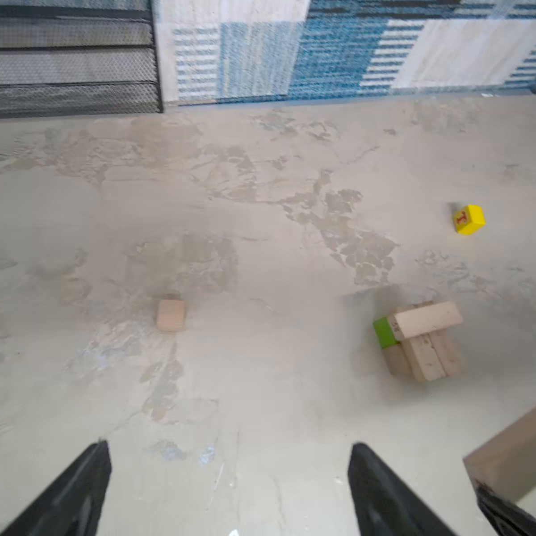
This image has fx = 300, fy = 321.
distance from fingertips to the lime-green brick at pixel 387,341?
Something like 31.6 centimetres.
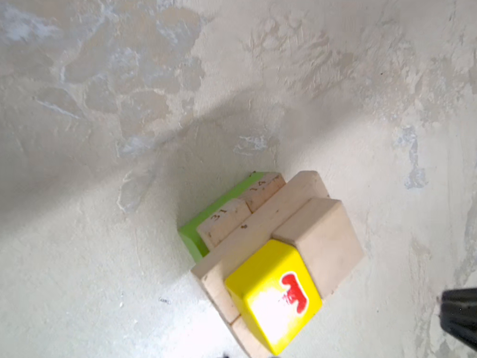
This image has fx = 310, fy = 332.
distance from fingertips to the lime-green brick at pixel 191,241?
Something like 7.9 centimetres.
